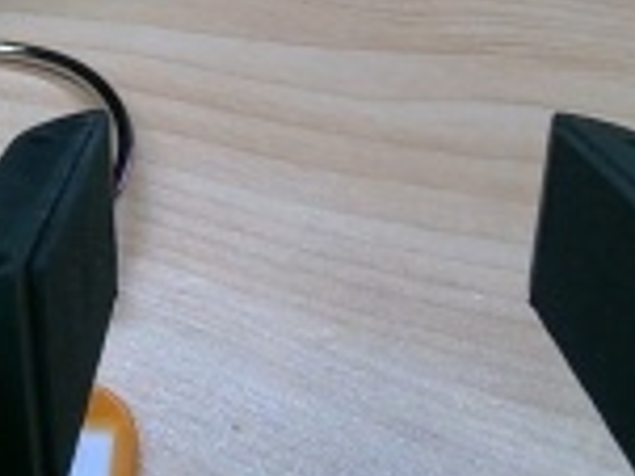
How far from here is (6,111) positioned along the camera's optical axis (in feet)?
0.62

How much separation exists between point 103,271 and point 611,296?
5.3cm

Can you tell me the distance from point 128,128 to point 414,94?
6.3cm

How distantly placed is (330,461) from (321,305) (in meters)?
0.03

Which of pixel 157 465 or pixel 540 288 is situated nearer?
pixel 540 288

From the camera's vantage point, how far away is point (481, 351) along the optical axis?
16.2cm

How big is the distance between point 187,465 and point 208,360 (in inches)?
0.74

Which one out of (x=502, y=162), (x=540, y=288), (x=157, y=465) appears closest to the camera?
(x=540, y=288)

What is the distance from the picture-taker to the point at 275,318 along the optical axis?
16.3 cm

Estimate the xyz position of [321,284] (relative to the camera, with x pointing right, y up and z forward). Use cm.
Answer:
(0.0, -0.8, 16.8)

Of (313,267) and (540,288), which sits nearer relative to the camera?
(540,288)

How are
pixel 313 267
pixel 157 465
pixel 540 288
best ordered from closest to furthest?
pixel 540 288 → pixel 157 465 → pixel 313 267

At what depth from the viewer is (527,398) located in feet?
0.52

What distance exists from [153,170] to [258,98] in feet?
0.10

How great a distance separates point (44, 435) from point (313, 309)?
0.292 ft

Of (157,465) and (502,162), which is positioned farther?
(502,162)

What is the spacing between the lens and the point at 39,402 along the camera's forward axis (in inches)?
3.04

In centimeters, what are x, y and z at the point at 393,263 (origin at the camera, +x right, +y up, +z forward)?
(1.4, -0.4, 17.2)

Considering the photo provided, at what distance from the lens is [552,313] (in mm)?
105

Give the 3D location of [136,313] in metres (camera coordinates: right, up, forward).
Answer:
(-0.032, -0.013, 0.161)

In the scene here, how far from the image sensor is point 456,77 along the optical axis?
0.20m

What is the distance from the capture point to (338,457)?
0.15 m

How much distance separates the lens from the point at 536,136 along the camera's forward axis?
0.641 ft
